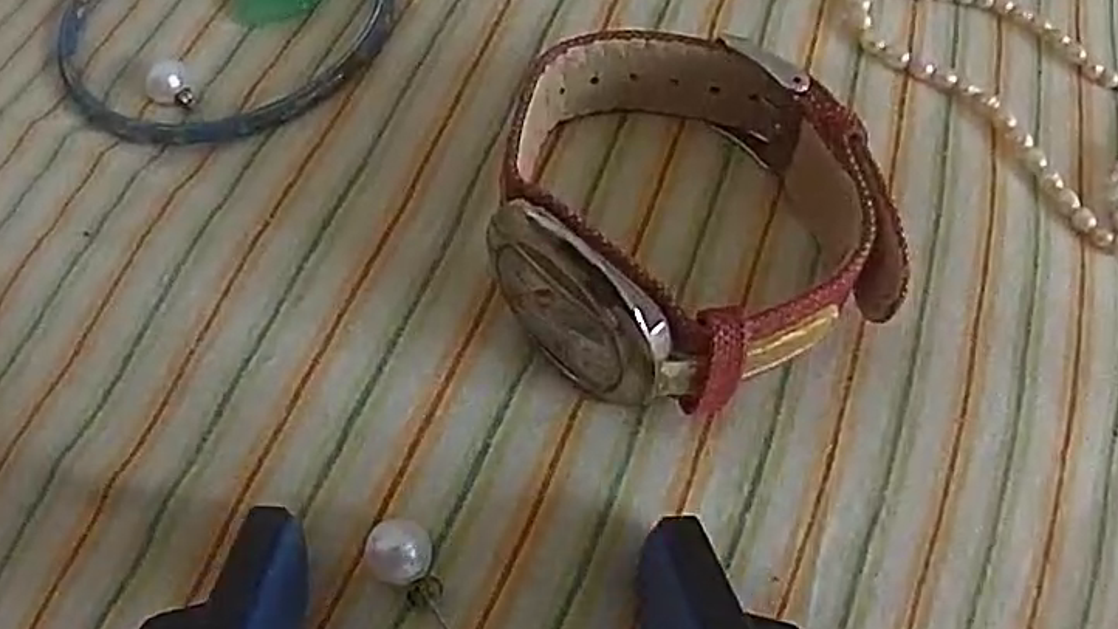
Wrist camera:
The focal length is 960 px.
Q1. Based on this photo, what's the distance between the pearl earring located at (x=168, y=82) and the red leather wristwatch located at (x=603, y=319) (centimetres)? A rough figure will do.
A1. 10

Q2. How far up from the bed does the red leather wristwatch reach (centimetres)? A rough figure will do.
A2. 2

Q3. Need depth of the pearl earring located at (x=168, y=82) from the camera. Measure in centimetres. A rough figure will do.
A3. 17

